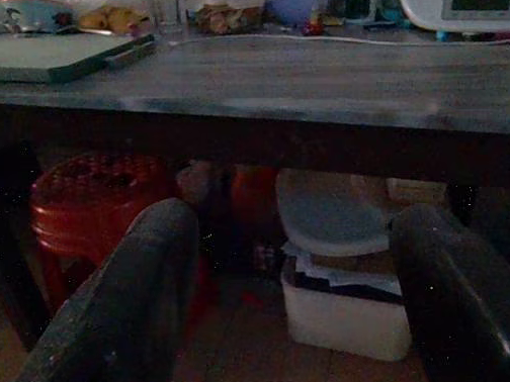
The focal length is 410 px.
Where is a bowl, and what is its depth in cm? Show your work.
Position in the image: (30, 13)
Opposite edges: (6, 12), (73, 17)
Apparent size = √((73 − 6)² + (17 − 12)²) = 67 px
Real size ≈ 12.5 cm
Distance from the camera = focal length × real size ÷ apparent size = 410 × 12.5 ÷ 67 = 76.5 cm
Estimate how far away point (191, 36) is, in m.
0.793
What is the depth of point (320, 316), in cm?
89.3
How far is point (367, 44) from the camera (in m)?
0.689
